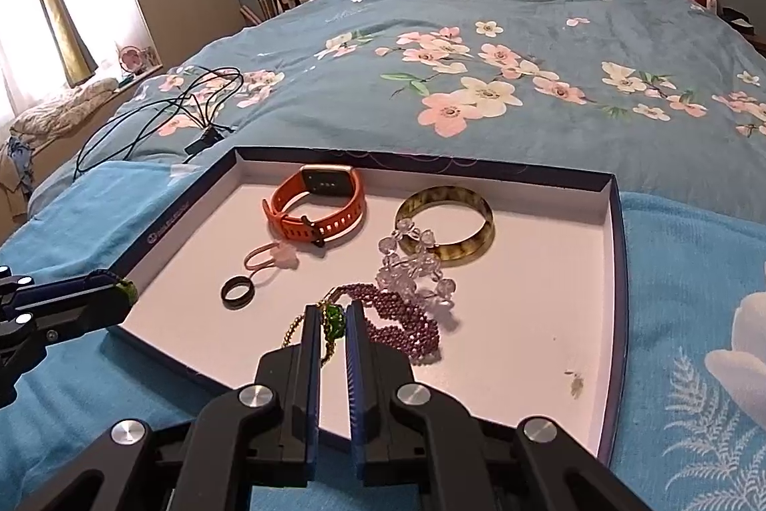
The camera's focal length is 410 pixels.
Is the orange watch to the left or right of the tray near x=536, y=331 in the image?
left
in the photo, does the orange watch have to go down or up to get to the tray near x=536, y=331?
down
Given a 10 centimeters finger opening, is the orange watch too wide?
no
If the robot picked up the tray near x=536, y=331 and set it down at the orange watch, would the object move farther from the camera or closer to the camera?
farther
